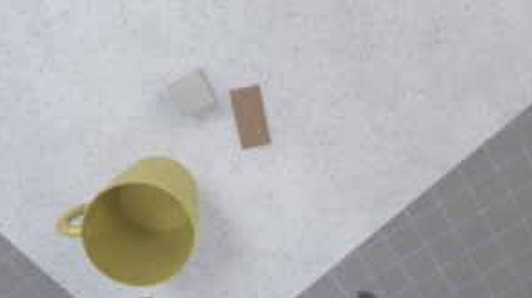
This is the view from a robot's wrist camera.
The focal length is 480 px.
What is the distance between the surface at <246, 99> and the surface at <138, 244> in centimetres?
17 cm
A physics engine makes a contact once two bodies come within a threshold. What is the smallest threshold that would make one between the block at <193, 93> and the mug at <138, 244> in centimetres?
4 cm
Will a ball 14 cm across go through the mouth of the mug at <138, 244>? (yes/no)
No
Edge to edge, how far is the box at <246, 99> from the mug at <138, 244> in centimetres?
5 cm
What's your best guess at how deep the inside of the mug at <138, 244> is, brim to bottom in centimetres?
10 cm
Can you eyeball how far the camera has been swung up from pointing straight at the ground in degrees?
13°
